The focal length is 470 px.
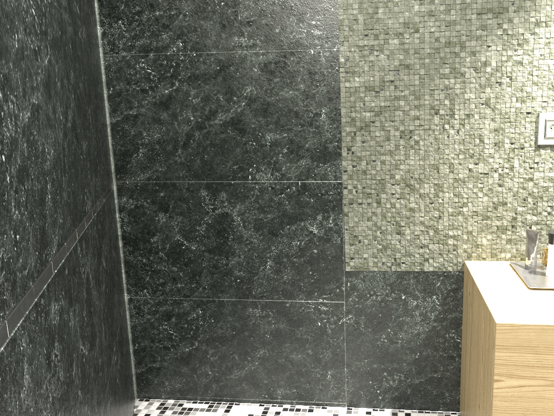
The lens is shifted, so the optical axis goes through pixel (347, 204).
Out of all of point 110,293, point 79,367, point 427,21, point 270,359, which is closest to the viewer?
point 79,367

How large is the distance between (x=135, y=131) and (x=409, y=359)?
1.60 metres

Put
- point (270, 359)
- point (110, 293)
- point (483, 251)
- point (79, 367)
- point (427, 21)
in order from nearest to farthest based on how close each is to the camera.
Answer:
1. point (79, 367)
2. point (110, 293)
3. point (427, 21)
4. point (483, 251)
5. point (270, 359)

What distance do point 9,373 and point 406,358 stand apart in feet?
5.75

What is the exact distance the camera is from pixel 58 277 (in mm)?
956

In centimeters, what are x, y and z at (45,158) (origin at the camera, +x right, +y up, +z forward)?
(-60, 9, 93)

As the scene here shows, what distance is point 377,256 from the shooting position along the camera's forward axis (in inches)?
82.2

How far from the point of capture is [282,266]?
7.01ft

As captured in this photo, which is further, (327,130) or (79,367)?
(327,130)

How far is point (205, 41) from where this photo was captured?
1.99 metres

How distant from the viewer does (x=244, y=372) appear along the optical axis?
2250 millimetres

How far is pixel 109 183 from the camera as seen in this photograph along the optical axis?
6.45ft

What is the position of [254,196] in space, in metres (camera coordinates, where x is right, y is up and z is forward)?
(-0.41, 0.04, 2.09)

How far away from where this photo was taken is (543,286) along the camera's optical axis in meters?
1.72

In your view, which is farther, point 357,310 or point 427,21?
point 357,310

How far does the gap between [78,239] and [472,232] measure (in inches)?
58.0

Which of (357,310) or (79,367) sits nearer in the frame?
(79,367)

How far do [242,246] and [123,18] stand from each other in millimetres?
1094

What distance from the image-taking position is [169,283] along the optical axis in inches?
86.7

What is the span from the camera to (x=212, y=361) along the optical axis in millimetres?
2255

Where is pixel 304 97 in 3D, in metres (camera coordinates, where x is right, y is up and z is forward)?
(-0.18, 0.45, 2.00)

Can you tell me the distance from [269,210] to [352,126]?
0.52m

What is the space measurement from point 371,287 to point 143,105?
1.28 metres
